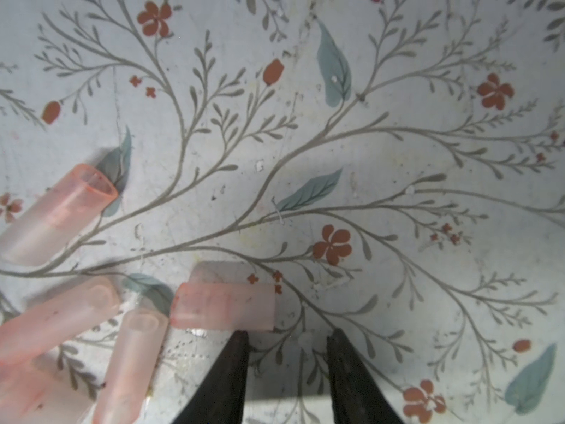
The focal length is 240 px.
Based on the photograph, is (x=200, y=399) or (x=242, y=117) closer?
(x=200, y=399)

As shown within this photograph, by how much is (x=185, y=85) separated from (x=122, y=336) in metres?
0.089

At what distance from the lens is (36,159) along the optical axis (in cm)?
9.2

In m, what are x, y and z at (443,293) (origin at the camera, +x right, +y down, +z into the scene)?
(0.068, 0.032, 0.098)

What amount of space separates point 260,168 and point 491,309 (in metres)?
0.113

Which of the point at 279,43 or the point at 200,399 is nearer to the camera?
the point at 200,399

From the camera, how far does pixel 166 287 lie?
9.6 centimetres

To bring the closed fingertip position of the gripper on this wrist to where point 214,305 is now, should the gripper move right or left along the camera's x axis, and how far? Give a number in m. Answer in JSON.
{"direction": "left", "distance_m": 0.030}

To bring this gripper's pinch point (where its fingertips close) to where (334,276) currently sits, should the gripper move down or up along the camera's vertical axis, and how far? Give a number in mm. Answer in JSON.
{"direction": "up", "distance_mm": 24}

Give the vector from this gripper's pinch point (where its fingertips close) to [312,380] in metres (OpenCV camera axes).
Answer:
(0.008, 0.016, 0.003)

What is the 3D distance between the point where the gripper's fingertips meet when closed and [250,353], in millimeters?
18

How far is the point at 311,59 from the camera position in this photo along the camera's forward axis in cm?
9.2

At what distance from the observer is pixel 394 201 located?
0.314 feet

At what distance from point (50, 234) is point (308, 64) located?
4.27 inches

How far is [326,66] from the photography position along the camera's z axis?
92 millimetres

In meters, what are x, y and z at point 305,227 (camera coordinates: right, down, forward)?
(0.009, 0.006, 0.096)

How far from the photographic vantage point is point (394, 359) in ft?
0.326

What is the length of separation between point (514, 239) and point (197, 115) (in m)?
0.140

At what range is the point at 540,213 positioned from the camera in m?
0.097

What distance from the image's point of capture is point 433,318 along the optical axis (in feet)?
0.324

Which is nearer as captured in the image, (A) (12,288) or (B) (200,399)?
(B) (200,399)

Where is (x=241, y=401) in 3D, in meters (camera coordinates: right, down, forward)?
(-0.014, 0.063, 0.086)

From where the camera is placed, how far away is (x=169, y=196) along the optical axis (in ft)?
0.308

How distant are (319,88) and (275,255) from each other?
0.210 feet

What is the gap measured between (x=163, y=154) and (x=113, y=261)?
0.142ft
